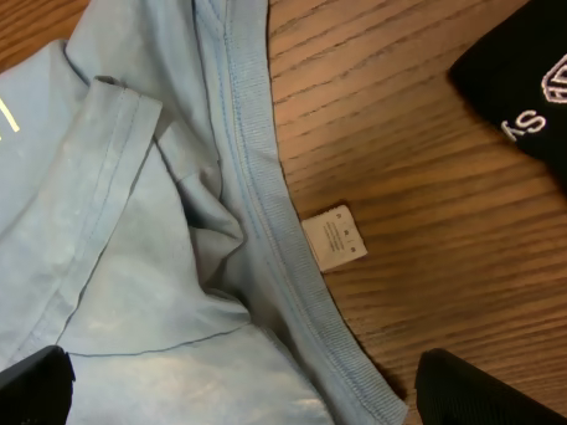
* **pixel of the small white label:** 334,236
